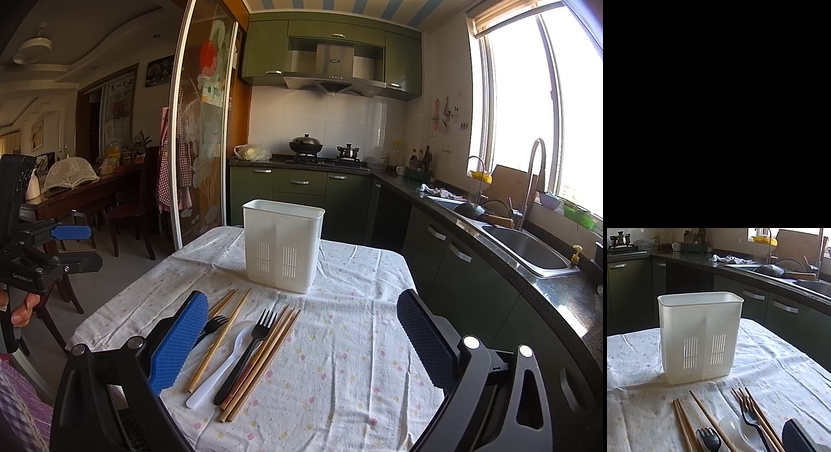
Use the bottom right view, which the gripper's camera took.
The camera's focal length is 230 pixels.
Tell me if the holder at (699, 337) is wider than 11 inches.
Answer: Nope
What's the camera depth reading for the holder at (699, 337)? Answer in a sentence.
Answer: I'd say 15.7 inches.
